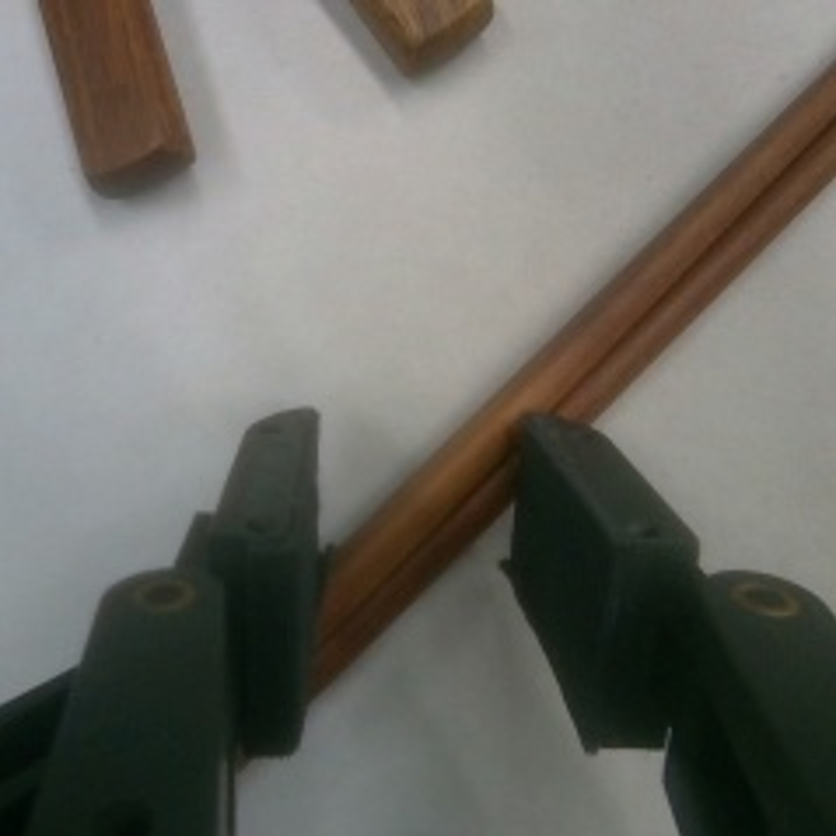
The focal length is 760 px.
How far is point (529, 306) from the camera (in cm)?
11.6
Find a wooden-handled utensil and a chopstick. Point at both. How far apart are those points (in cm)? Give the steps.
Wooden-handled utensil: at (124, 113), depth ≈ 10.5 cm
Chopstick: at (449, 498), depth ≈ 11.2 cm
Gap in the image plane ≈ 7.1 cm
Depth gap = 11.2 - 10.5 = 0.7 cm
Straight-line distance = √(gap in the image plane² + depth gap²) = √(7.1² + 0.7²) = 7.1 cm
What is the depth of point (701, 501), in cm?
11.5
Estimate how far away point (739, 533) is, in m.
0.12
